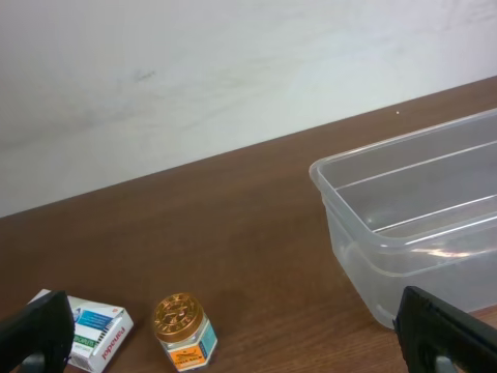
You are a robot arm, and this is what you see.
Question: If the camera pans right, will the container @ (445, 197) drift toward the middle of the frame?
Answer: Yes.

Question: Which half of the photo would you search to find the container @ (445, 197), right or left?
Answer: Right.

